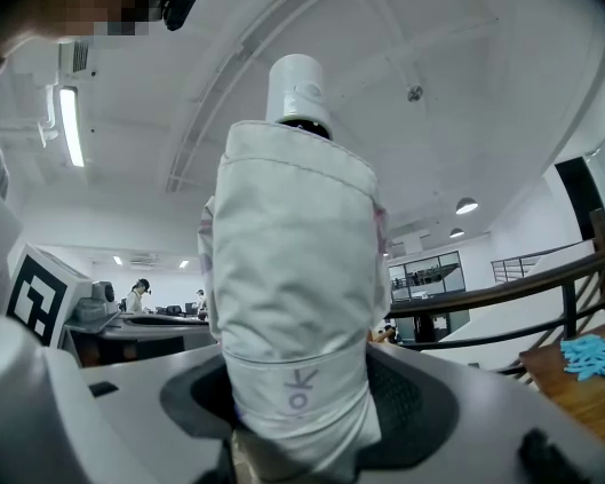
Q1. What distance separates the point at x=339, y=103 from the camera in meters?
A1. 2.21 m

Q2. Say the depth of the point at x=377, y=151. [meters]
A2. 3.20 m

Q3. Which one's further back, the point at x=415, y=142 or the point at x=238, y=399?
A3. The point at x=415, y=142

